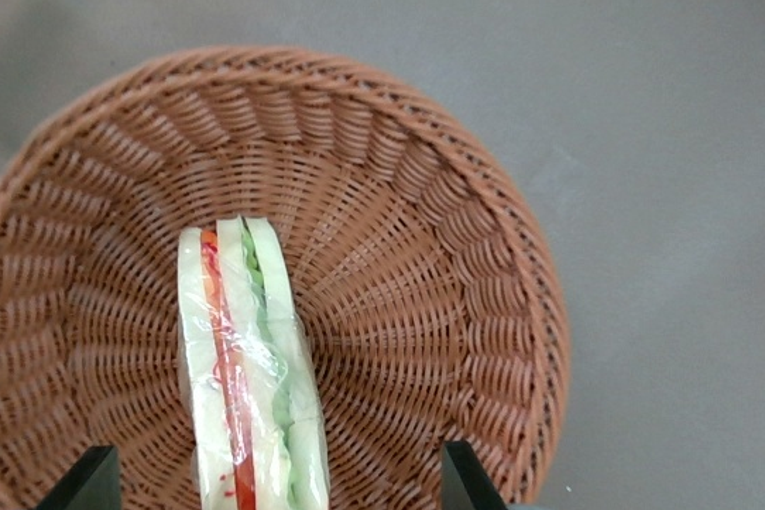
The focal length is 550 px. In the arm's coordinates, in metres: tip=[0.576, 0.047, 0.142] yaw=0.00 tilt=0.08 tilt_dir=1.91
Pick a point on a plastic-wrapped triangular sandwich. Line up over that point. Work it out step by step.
Plastic-wrapped triangular sandwich: at (247, 393)
Spot straight below the gripper: (291, 366)
Error right in the image ≈ -0.016 m
Error up in the image ≈ -0.008 m
Image right, in the arm's axes = (cos(yaw), sin(yaw)) = (cos(0.00), sin(0.00)) = (1.000, 0.000)
Image up, in the arm's axes = (-sin(yaw), cos(yaw)) = (0.000, 1.000)
Move = error right × image right + error up × image up = -0.016 × (1.000, 0.000) + (-0.008) × (0.000, 1.000) = (-0.016, -0.008) m
Target = tip + move = (0.576, 0.047) + (-0.016, -0.008) = (0.560, 0.039) m
Distance to move = √((-0.016)² + (-0.008)²) = 0.018 m
Lined up before moving (within 0.02 m)? 0.018 < 0.02, so yes
